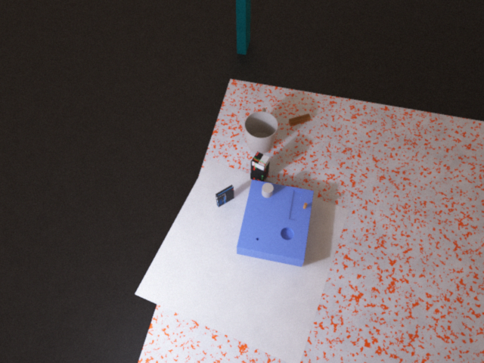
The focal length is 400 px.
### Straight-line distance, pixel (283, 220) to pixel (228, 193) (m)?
0.158

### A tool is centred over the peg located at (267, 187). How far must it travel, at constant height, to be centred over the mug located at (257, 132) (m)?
0.188

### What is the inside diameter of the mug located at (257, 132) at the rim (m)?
0.088

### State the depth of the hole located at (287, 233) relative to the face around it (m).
0.012

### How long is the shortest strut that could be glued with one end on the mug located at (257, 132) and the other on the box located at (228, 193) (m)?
0.143

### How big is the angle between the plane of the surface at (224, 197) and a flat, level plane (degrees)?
89

